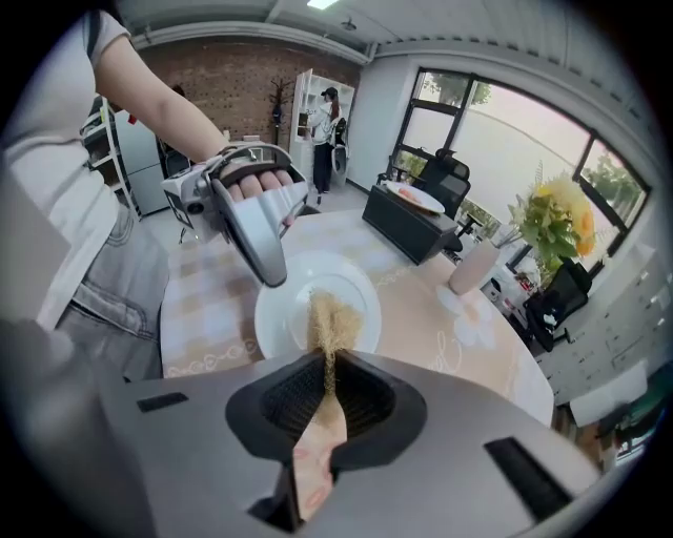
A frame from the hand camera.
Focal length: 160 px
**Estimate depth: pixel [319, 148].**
205.2 centimetres

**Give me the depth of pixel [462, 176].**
121.2 centimetres

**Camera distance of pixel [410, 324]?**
22.6 centimetres

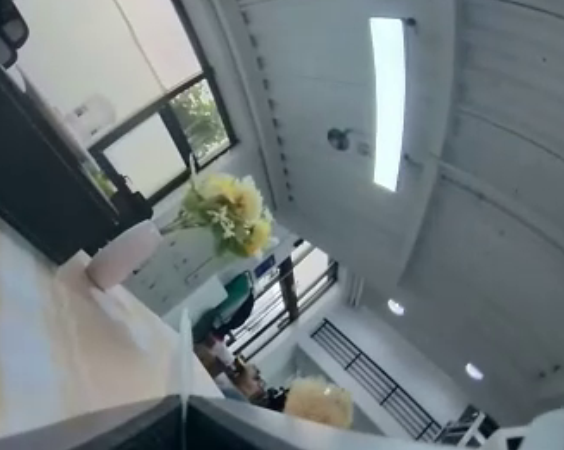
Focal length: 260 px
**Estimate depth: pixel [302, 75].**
241.7 centimetres

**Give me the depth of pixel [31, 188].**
17.1 centimetres

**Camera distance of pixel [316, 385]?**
19.3 centimetres

